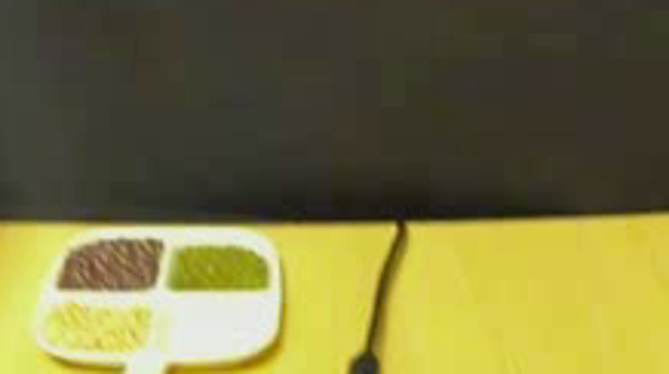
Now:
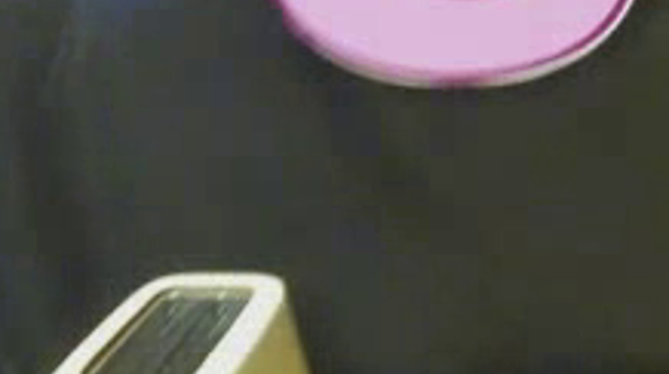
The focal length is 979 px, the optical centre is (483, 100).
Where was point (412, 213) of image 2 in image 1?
[73, 1]
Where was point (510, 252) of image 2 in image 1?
[170, 48]
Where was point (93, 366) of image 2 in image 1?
out of view
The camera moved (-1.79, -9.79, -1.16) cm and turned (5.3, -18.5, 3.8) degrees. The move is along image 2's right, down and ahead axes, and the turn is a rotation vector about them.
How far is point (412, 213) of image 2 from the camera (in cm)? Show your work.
Match in image 1: (73, 1)
Lens distortion: too large to triangulate
Depth by eye ≈ 71.4 cm
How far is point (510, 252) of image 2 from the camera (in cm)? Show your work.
Match in image 1: (170, 48)
Lens distortion: too large to triangulate
Depth by eye ≈ 71.2 cm
